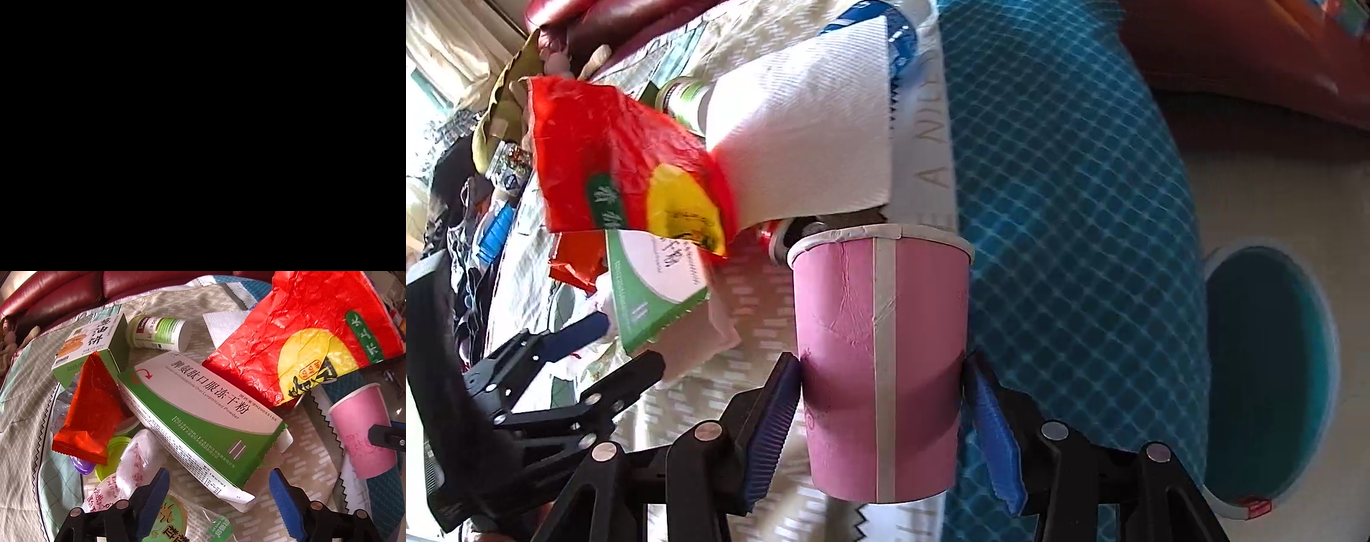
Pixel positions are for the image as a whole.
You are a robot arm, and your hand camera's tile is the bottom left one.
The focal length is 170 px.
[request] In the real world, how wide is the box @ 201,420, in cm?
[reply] Probably around 7.8 cm.
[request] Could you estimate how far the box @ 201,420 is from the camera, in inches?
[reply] Roughly 4.9 in from the viewpoint.
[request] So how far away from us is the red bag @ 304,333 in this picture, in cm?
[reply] Maybe 9.3 cm.
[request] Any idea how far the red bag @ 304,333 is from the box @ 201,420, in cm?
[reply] Best guess: 9.7 cm.
